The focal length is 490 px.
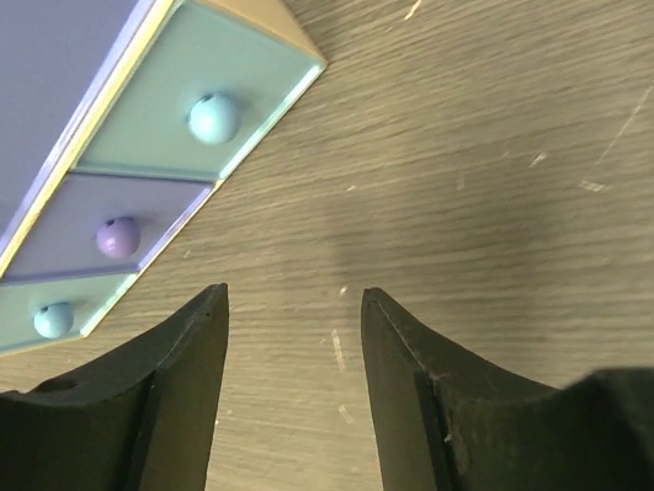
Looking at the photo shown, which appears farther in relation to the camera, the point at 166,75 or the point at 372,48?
the point at 372,48

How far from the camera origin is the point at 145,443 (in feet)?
0.232

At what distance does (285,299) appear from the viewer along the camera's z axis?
215 mm

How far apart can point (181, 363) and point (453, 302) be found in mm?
111

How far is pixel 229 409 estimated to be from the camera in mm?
235

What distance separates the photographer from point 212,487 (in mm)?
244

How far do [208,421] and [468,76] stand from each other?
138 millimetres

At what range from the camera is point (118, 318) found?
281mm

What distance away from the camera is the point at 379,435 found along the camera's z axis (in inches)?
4.54

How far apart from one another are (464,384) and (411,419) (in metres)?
0.013

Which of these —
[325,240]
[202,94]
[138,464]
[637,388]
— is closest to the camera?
[637,388]

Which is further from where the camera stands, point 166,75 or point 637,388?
point 166,75

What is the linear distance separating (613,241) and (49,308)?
0.249m

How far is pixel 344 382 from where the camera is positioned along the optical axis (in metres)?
0.200

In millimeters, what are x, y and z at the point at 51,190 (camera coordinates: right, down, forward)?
(-99, -20, 167)

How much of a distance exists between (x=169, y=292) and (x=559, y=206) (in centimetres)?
19.1

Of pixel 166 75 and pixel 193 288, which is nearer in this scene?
pixel 166 75

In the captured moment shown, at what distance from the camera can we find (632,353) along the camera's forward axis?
5.78 inches

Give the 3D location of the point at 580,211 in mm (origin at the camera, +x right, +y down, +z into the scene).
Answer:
(78, -11, 152)

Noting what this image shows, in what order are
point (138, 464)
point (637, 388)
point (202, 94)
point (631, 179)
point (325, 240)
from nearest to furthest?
1. point (637, 388)
2. point (138, 464)
3. point (631, 179)
4. point (202, 94)
5. point (325, 240)

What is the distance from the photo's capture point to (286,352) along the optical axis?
0.215m

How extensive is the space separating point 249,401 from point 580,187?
0.544 feet

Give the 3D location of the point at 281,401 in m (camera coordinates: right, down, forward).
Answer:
(-0.021, 0.070, 0.218)
